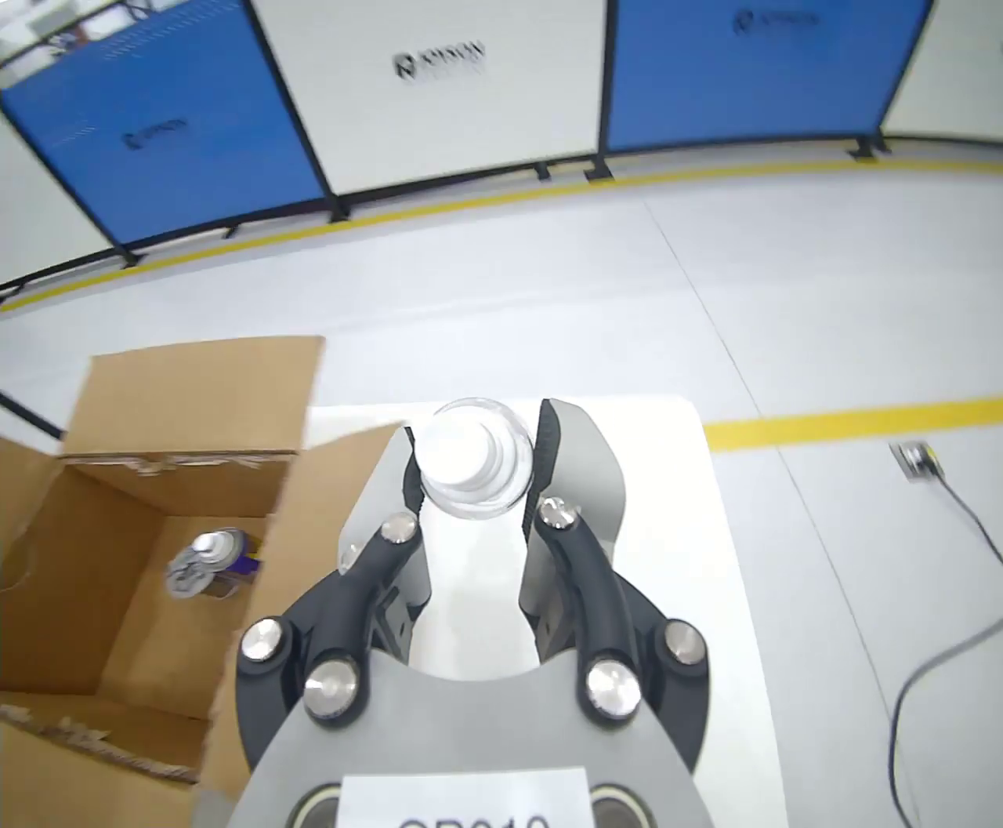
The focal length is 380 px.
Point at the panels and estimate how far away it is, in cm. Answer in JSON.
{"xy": [437, 86], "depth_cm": 170.9}
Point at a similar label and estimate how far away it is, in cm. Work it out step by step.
Position in the image: (467, 800)
Opposite edges: (340, 797), (589, 797)
Size in pixels = 589 - 340 = 249 px
Physical size ≈ 3.5 cm
Depth = focal length * physical size / size in pixels = 380 * 3.5 / 249 = 5.3 cm
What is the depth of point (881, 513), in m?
0.877
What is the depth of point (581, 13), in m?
1.474
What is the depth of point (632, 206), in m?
1.847
